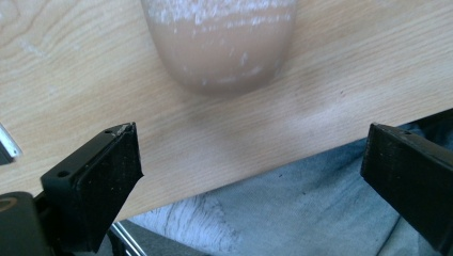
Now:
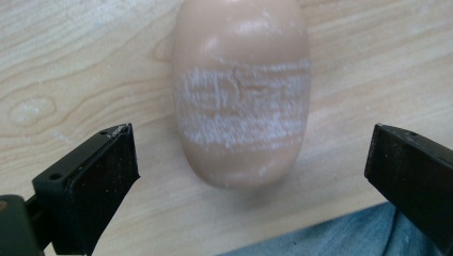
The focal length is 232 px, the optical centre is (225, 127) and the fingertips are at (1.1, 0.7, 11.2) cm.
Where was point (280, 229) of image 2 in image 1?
[279, 160]
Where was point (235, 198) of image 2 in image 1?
[226, 120]
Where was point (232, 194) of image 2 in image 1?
[223, 115]
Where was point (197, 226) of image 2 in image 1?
[186, 155]
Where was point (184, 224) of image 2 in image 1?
[172, 152]
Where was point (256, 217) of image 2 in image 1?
[251, 143]
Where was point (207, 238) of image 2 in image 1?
[199, 169]
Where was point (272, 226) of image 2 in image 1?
[271, 155]
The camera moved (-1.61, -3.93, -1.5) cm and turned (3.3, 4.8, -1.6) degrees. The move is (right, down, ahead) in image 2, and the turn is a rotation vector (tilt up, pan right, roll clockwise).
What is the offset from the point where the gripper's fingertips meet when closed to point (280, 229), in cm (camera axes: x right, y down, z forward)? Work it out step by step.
Match in image 1: (279, 160)
Lens distortion: small
Corrected for the turn = (279, 160) rotated by (-3.3, -4.8, 1.6) degrees = (258, 174)
Shift in y = 174 - 229 = -55 px
Pixels from centre = 174 - 127 = 47 px
Depth = (focal length × move down - pixels from centre × move ahead) / shift = (232 × (-3.93) - 47 × (-1.5)) / (-55) = (-911.76 - (-70.5)) / (-55) = -841.26 / (-55) = 15.3 cm
Right of the camera = (x - centre x) × depth / focal length = (280 - 225) × 15.3 / 232 = 3.6 cm
Down from the camera = (y - centre y) × depth / focal length = (229 - 127) × 15.3 / 232 = 6.7 cm
From the fingertips = (right, down, depth) - fingertips = (3.6, 6.7, 15.3) - (1.1, 0.7, 11.2) = (2.5, 6.0, 4.1) cm
Between the fingers? no
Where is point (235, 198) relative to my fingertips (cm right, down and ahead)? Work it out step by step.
Match in image 1: (226, 120)
Lens distortion: small
Corrected for the turn = (226, 120) rotated by (-3.3, -4.8, 1.6) degrees = (207, 133)
Shift in y = 133 - 198 = -65 px
Pixels from centre = 133 - 127 = 6 px
Depth = (focal length × move down - pixels from centre × move ahead) / shift = (232 × (-3.93) - 6 × (-1.5)) / (-65) = (-911.76 - (-9)) / (-65) = -902.76 / (-65) = 13.9 cm
Right of the camera = (x - centre x) × depth / focal length = (235 - 225) × 13.9 / 232 = 0.6 cm
Down from the camera = (y - centre y) × depth / focal length = (198 - 127) × 13.9 / 232 = 4.3 cm
From the fingertips = (right, down, depth) - fingertips = (0.6, 4.3, 13.9) - (1.1, 0.7, 11.2) = (-0.5, 3.6, 2.7) cm
Between the fingers? no
